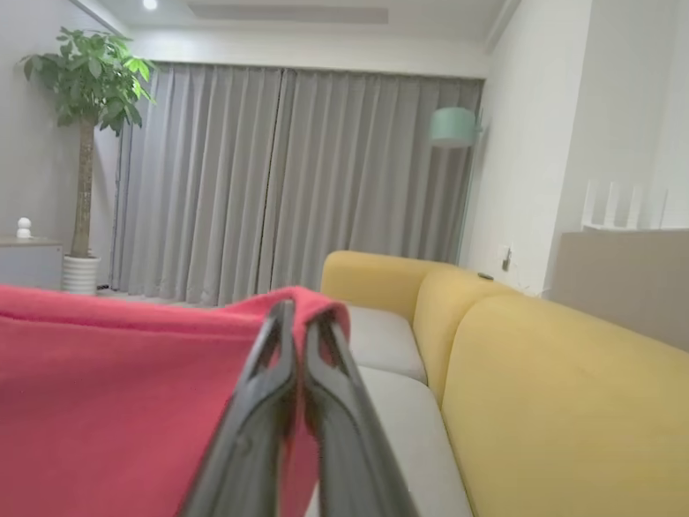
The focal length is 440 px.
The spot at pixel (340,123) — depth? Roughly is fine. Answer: 360 cm
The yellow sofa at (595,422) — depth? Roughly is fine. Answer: 53 cm
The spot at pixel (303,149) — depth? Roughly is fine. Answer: 363 cm
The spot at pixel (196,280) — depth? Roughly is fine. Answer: 374 cm
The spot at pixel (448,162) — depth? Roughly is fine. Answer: 354 cm
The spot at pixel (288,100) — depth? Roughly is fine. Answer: 364 cm
